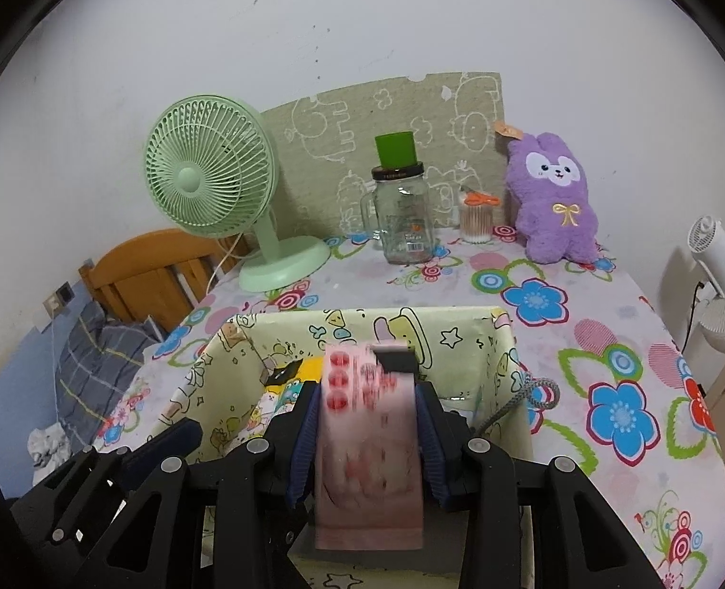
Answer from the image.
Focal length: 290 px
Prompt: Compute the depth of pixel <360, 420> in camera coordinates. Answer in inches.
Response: 4.1 inches

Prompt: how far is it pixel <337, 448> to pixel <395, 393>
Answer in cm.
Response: 3.2 centimeters

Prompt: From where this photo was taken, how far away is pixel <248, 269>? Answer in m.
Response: 0.489 meters

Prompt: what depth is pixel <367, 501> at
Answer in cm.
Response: 8.4 centimeters

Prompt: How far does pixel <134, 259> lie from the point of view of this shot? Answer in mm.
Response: 695 millimeters

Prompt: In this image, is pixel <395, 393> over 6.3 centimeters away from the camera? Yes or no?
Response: yes

